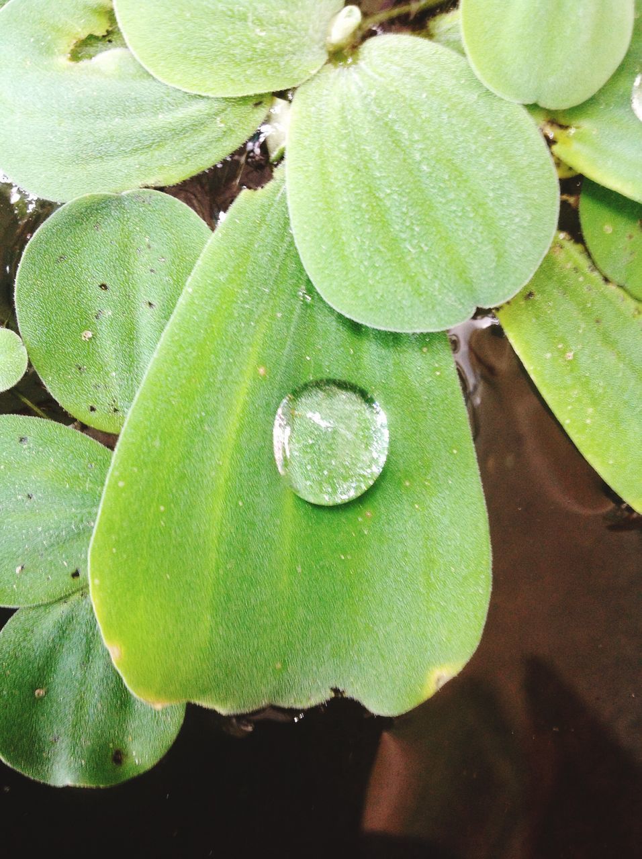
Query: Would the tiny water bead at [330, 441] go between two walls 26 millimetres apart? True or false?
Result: True.
